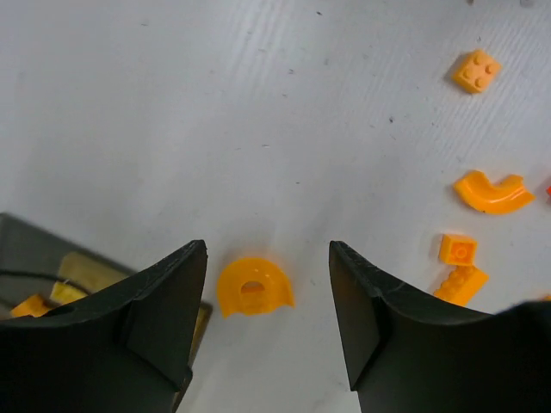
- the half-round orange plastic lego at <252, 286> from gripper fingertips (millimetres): 77
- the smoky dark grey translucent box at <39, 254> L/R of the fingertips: left
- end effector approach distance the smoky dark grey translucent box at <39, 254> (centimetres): 4
